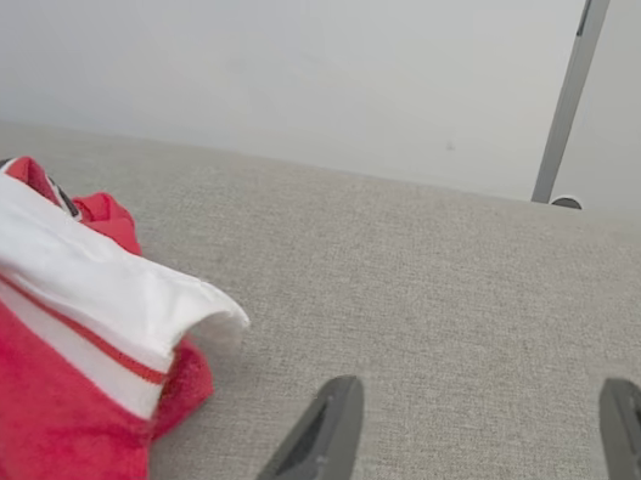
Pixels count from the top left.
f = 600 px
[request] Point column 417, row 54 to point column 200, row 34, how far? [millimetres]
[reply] It's about 210 millimetres.
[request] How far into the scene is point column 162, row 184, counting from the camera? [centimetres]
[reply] 38.7 centimetres from the camera.
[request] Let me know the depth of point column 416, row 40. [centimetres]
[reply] 59.4 centimetres.
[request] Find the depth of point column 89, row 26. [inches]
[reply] Roughly 25.8 inches from the viewpoint.
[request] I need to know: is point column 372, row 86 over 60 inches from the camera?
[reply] Nope.
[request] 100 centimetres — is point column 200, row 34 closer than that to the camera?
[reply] Yep.
